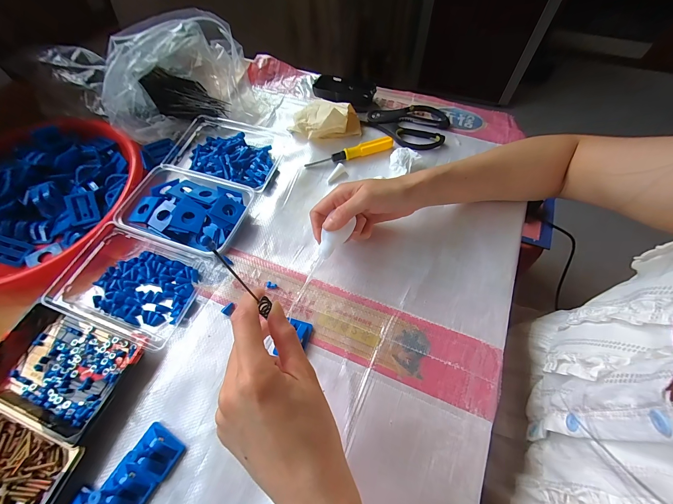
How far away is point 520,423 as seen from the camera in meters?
0.36

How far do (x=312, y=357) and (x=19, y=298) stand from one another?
398 millimetres

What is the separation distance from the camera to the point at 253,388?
0.572 feet

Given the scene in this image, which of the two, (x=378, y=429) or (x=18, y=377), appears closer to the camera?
(x=378, y=429)

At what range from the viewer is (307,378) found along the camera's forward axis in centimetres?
20.3

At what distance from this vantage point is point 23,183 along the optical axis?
419 mm

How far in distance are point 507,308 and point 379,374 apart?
174 mm

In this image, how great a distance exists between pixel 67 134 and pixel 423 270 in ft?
1.95

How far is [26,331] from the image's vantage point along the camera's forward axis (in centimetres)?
34.4

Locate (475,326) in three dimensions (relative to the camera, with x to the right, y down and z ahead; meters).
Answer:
(0.159, 0.086, 0.329)

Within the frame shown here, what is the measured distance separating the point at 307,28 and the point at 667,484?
1.70 meters

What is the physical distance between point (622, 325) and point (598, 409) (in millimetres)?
79

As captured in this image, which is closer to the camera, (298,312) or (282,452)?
(282,452)

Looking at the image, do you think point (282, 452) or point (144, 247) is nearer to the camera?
point (282, 452)

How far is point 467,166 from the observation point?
355 millimetres

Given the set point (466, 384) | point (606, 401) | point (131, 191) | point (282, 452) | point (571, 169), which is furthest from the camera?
point (131, 191)

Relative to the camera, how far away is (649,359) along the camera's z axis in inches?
8.23

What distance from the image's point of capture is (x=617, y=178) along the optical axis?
31.2cm

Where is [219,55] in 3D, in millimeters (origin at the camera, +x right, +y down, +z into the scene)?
(-203, -343, 497)

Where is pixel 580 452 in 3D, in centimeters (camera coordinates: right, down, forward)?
(22.4, 18.4, 26.2)

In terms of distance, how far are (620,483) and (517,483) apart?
0.12 metres

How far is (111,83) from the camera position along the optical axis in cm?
44.0

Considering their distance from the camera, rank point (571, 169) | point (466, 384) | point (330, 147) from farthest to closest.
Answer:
1. point (330, 147)
2. point (571, 169)
3. point (466, 384)
